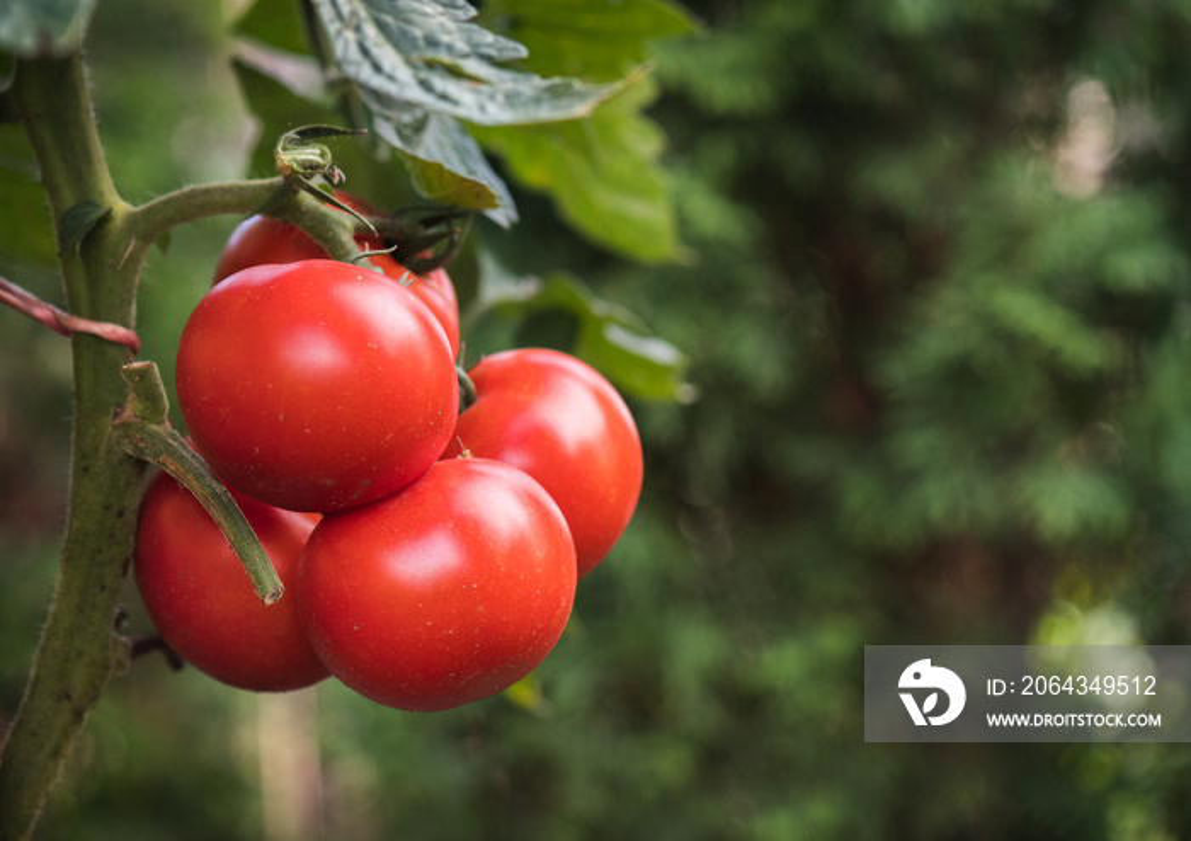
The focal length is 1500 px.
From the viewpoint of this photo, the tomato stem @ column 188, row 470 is 0.337 metres away.
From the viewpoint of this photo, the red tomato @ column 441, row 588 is 0.345 metres away.
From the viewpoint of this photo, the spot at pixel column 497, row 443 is 0.394 metres away.
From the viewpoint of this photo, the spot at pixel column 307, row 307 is 0.333 metres away.
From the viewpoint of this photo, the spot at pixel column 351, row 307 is 0.335 metres away.
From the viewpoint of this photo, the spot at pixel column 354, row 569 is 0.343 metres away.
